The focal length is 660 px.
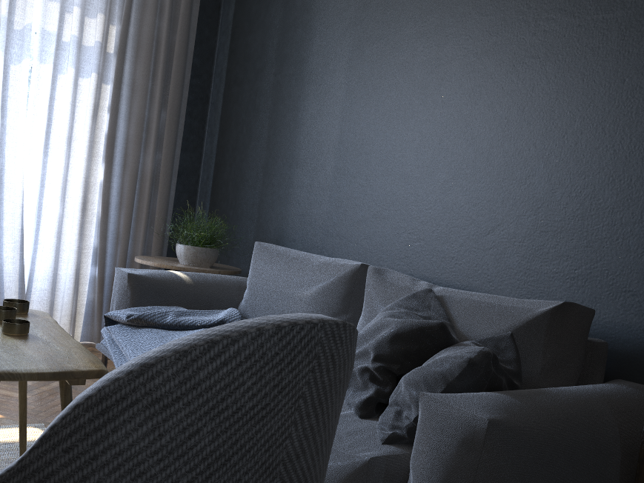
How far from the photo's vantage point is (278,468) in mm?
747

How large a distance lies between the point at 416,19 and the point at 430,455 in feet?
6.89

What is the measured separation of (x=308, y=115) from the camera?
3516 mm

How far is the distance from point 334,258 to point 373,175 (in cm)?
48

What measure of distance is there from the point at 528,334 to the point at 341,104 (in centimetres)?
177

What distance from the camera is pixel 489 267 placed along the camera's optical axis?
2425mm

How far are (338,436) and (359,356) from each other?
29 centimetres

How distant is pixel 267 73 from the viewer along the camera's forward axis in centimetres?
392

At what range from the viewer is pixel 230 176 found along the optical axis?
420cm

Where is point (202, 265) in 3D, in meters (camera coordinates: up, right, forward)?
(-0.13, -0.64, 3.52)

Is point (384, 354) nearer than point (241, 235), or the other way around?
point (384, 354)

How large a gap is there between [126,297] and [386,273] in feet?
4.09

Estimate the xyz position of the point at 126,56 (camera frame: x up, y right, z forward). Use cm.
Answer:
(112, -118, 398)

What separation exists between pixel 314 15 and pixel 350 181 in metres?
1.02

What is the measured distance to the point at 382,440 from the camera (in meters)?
1.59

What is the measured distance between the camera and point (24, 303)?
6.16ft

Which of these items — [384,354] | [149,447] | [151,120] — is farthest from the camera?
[151,120]

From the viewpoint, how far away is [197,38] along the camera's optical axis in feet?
14.6

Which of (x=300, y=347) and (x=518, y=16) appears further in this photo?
(x=518, y=16)

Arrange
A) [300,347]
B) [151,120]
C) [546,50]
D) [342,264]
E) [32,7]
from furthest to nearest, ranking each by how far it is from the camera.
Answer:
1. [151,120]
2. [32,7]
3. [342,264]
4. [546,50]
5. [300,347]

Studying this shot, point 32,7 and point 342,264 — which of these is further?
point 32,7

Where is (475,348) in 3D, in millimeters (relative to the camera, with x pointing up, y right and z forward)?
(-261, 373, 1600)

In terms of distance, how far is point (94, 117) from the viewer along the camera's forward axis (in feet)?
12.9
